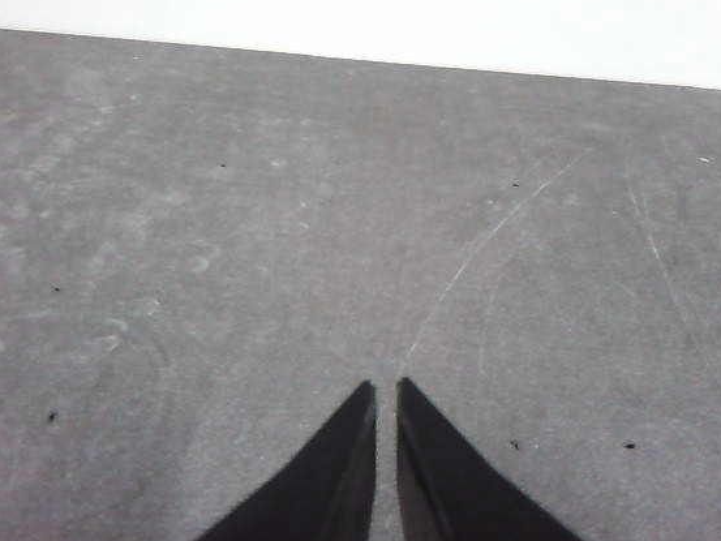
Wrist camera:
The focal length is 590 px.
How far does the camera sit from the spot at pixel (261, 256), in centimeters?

The spot at pixel (261, 256) sits about 35.5 centimeters away.

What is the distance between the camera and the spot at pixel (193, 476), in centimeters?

I'd estimate 23.6 centimeters.

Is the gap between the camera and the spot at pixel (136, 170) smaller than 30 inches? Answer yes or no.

yes

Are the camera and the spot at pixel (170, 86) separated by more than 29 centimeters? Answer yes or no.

yes

